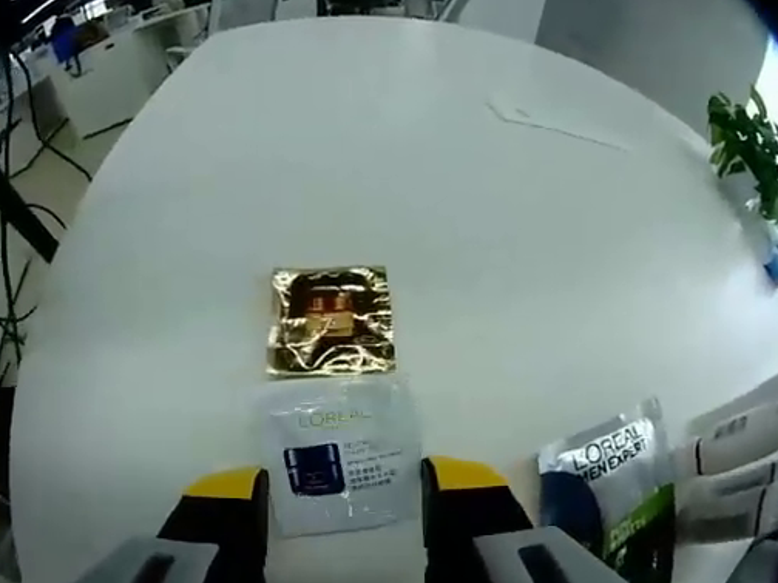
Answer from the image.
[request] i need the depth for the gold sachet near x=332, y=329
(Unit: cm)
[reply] 16.7 cm
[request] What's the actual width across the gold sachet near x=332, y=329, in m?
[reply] 0.060 m
